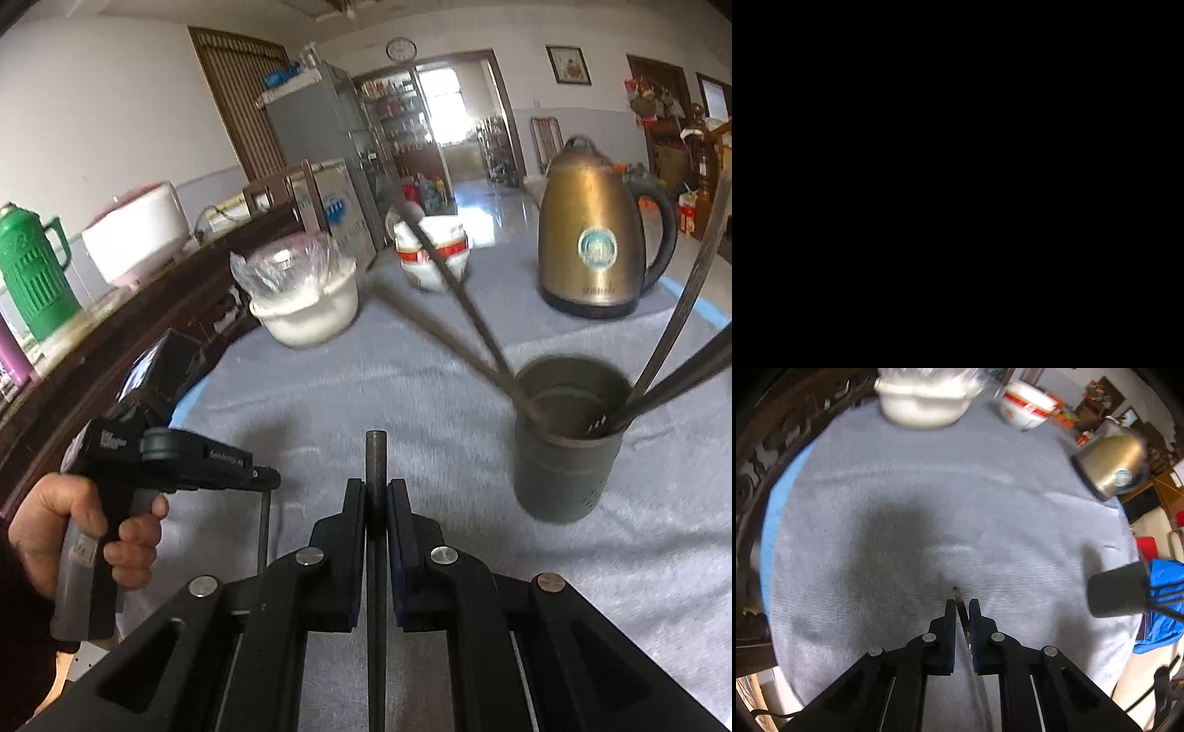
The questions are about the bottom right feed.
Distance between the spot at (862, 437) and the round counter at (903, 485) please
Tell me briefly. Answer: Approximately 13.6 centimeters.
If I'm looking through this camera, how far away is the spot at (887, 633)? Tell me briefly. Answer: Somewhere near 13.4 centimeters.
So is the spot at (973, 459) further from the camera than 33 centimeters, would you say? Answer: No.
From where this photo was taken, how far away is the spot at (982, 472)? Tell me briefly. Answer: Somewhere near 21.3 centimeters.
